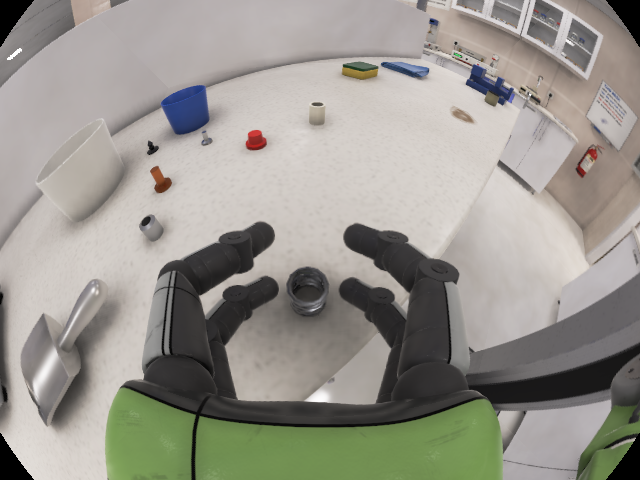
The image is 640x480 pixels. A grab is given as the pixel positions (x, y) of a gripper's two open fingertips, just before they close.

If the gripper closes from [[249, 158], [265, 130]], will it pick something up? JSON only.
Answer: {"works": true}

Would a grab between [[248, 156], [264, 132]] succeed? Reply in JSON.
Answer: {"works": true}

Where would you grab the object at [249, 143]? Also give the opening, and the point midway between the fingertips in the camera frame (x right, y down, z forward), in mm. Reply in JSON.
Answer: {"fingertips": [[249, 156], [262, 132]], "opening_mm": 57, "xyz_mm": [-81, -123, 261]}

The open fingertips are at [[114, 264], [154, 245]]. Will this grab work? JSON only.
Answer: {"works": false, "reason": "slips"}

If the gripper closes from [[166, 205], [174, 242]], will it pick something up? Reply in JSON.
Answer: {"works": false, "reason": "slips"}

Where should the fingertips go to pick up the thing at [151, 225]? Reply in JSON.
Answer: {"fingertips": [[139, 245], [168, 217]]}

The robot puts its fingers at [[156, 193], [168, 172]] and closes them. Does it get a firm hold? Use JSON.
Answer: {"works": true}

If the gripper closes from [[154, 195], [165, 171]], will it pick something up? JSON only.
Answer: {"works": true}

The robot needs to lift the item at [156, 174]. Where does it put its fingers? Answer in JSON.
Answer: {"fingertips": [[144, 196], [179, 169]]}

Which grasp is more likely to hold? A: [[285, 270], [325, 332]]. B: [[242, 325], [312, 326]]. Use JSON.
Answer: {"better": "A", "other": "finger_hits_object"}

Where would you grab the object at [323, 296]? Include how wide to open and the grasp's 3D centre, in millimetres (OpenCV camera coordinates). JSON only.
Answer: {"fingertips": [[274, 297], [342, 296]], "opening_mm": 47, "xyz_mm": [-8, 40, 153]}

